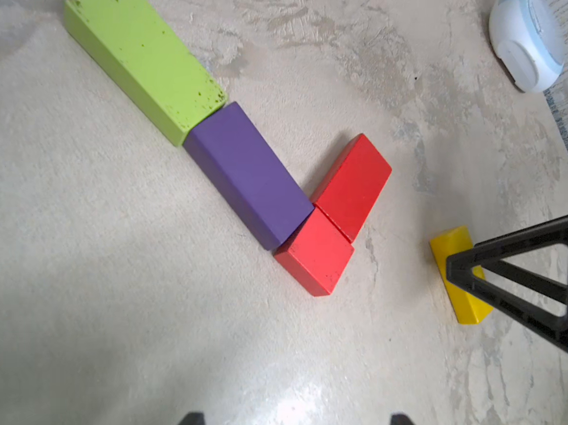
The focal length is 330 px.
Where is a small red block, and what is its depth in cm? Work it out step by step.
Position in the image: (314, 254)
Endpoints: (295, 232), (340, 277)
Size in pixels = √((340 − 295)² + (277 − 232)²) = 64 px
True size ≈ 3.1 cm
Distance = focal length × true size / size in pixels = 330 × 3.1 / 64 = 16.0 cm
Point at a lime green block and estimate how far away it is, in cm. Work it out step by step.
Position in the image: (116, 25)
Endpoints: (114, 81), (170, 28)
Size in pixels = √((170 − 114)² + (81 − 28)²) = 77 px
True size ≈ 3.3 cm
Distance = focal length × true size / size in pixels = 330 × 3.3 / 77 = 14.1 cm
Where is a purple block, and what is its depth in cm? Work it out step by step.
Position in the image: (226, 147)
Endpoints: (223, 196), (275, 156)
Size in pixels = √((275 − 223)² + (196 − 156)²) = 66 px
True size ≈ 3.1 cm
Distance = focal length × true size / size in pixels = 330 × 3.1 / 66 = 15.5 cm
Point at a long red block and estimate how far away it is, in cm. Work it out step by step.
Position in the image: (347, 193)
Endpoints: (329, 170), (376, 201)
Size in pixels = √((376 − 329)² + (201 − 170)²) = 56 px
True size ≈ 3.2 cm
Distance = focal length × true size / size in pixels = 330 × 3.2 / 56 = 18.9 cm
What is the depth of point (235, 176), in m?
0.145
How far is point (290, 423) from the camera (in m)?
0.150
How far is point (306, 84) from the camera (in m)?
0.203
